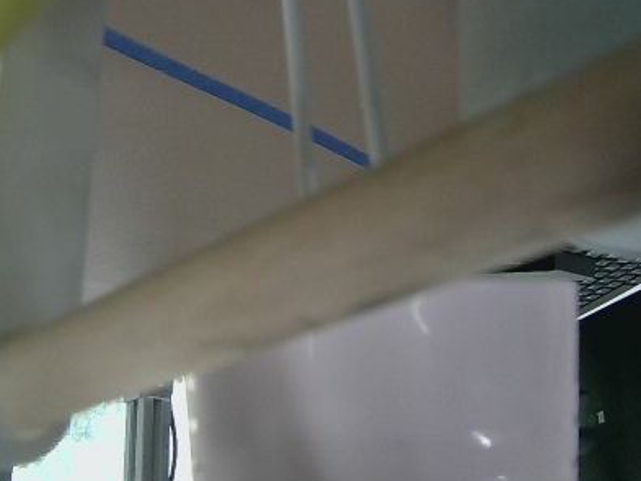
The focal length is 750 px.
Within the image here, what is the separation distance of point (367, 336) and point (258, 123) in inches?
10.88

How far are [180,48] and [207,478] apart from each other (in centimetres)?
23.7

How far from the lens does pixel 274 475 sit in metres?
0.086

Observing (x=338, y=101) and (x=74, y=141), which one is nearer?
(x=74, y=141)

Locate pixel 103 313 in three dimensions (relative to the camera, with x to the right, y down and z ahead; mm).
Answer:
(-26, 9, 90)

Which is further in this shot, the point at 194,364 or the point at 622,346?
the point at 622,346

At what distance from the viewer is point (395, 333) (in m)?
0.088

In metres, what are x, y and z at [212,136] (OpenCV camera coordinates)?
(-0.052, -0.050, 0.359)

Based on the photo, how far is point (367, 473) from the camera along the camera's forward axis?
0.082 m

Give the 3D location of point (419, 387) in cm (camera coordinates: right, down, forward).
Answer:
(1.1, 1.6, 8.3)

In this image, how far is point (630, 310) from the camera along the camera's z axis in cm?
51.9

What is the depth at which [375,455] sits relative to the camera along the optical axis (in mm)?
82

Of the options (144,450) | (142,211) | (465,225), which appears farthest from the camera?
(144,450)

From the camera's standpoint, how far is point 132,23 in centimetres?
28.4

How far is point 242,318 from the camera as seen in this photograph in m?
0.077

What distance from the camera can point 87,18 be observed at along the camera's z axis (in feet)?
0.471

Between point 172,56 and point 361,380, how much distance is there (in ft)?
0.810

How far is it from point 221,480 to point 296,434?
0.047 feet

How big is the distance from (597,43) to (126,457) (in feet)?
2.151

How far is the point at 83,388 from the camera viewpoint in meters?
0.094

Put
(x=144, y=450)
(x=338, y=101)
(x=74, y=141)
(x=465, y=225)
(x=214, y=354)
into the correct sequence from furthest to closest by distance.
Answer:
(x=144, y=450) → (x=338, y=101) → (x=74, y=141) → (x=214, y=354) → (x=465, y=225)

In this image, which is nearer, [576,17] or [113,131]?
[576,17]
